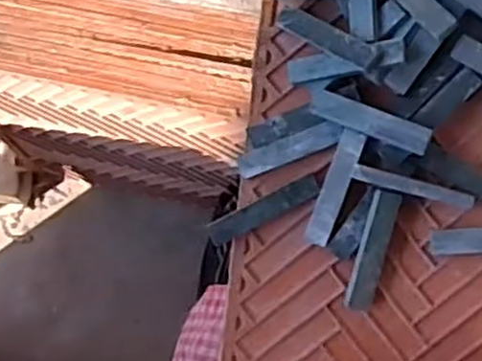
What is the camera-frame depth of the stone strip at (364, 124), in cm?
36.6
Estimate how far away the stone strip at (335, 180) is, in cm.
37.6
